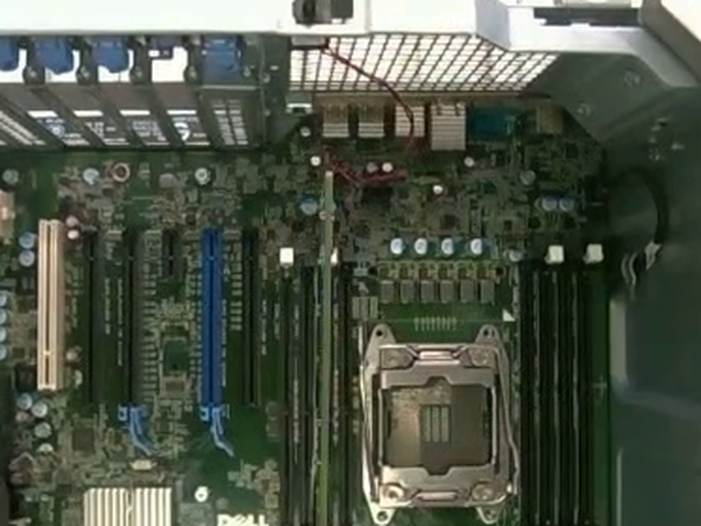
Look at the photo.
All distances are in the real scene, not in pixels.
Determine the distance from the spot at pixel x=512, y=0 to the spot at pixel x=611, y=170. Answer: 113 millimeters
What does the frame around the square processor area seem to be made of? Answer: It looks like shiny silver metal.
Quick sanity check: the spot at pixel x=64, y=419 more than 200 millimeters out from the camera? Return a boolean. Answer: True
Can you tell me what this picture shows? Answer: It shows the inside of an open computer case from above, with a green circuit board, long slots, a metal-framed processor socket and some thin red wiring.
Can you measure the spot at pixel x=132, y=59 to the motherboard @ x=474, y=286? Answer: 208 millimeters
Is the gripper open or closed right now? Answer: I can't tell, because no gripper fingers are clearly visible in the photo.
